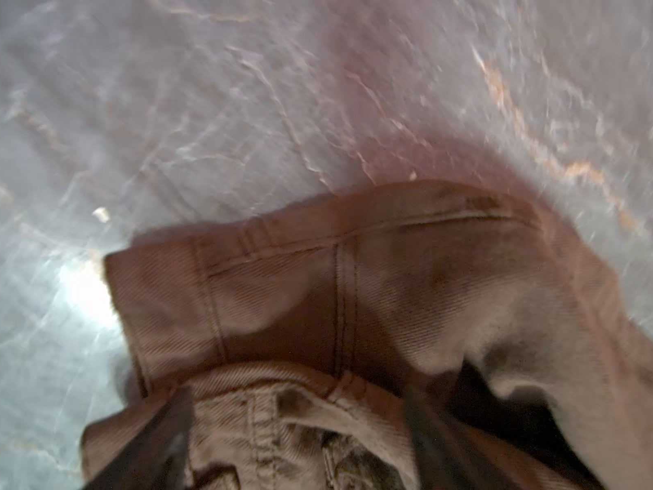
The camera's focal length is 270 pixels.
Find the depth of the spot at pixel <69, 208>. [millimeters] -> Around 99 millimeters.
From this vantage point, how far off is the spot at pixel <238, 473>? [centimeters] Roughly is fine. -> 11 centimeters or so.
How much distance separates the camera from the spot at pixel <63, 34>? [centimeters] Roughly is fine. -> About 9 centimeters.
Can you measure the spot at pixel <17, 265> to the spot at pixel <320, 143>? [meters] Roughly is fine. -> Straight line: 0.13 meters.
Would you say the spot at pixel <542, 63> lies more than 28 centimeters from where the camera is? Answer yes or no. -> No.
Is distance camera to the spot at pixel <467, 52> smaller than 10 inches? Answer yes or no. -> Yes.
